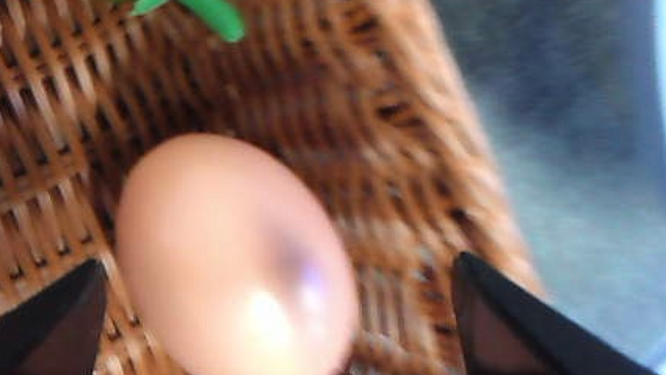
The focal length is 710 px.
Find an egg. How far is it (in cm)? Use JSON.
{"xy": [235, 269], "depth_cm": 14.0}
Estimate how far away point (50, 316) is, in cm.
10.1
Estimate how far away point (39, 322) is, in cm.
9.9
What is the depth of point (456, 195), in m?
0.150
